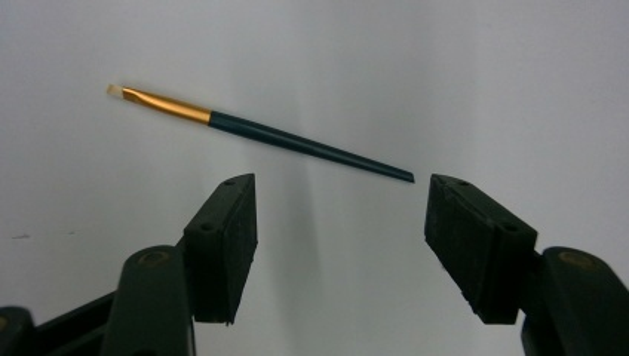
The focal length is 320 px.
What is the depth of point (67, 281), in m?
0.14
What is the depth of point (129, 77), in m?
0.13
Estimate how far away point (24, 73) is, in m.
0.13
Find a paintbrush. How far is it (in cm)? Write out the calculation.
Location: (260, 134)
Endpoints: (109, 88), (412, 178)
Size in the image = sqrt((412 - 109)^2 + (178 - 88)^2) = 316 px
Physical size: about 14.6 cm
Depth = focal length * physical size / size in the image = 320 * 14.6 / 316 = 14.8 cm
